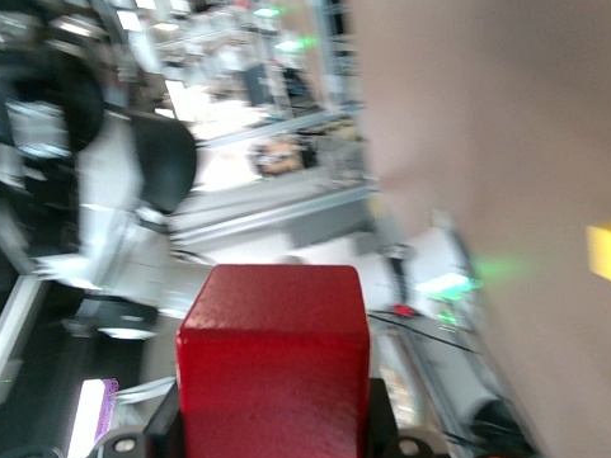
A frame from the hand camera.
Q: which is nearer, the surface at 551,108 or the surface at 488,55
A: the surface at 551,108
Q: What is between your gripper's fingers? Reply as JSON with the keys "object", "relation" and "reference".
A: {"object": "red block", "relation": "in", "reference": "gripper"}
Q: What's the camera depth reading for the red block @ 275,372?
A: 12.6 cm
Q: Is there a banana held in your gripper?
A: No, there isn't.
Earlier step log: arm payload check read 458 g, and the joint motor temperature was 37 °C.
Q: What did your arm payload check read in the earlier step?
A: The arm payload check read 458 g.
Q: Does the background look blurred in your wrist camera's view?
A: Yes, the background looks blurred.
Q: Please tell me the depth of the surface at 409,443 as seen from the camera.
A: 11.6 cm
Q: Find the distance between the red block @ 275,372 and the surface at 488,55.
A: 66.1 cm
